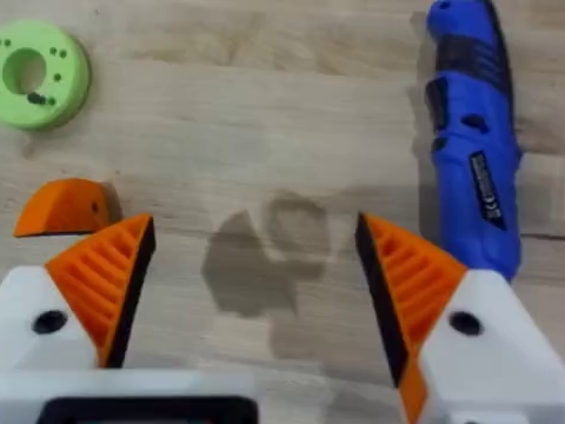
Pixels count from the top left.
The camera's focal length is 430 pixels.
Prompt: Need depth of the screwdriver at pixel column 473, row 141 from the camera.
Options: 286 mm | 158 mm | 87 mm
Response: 286 mm

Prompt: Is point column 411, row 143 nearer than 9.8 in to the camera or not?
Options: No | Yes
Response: No

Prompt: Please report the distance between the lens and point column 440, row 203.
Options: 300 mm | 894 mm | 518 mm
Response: 300 mm

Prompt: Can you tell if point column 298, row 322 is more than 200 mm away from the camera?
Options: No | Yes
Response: Yes

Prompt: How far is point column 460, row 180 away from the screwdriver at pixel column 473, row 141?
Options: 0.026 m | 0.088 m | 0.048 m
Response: 0.026 m

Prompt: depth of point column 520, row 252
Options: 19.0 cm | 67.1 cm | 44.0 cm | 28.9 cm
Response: 28.9 cm

